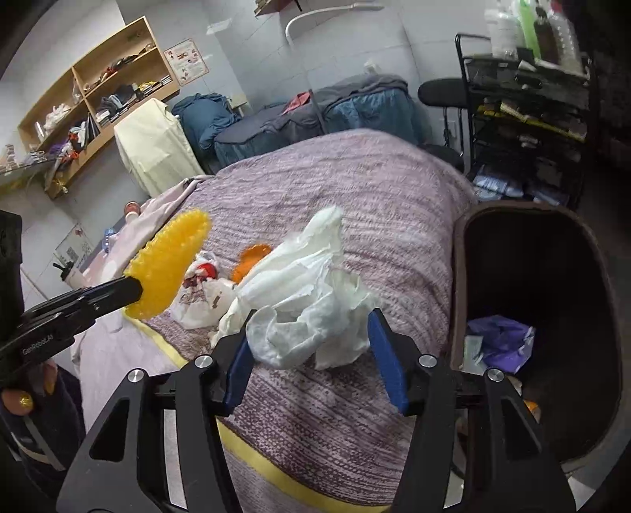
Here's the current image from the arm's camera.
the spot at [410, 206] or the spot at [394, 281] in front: The spot at [394, 281].
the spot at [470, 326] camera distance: 36.4 cm.
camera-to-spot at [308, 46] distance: 120.8 cm.
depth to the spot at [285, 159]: 41.0 cm.
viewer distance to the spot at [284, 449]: 10.1 cm.
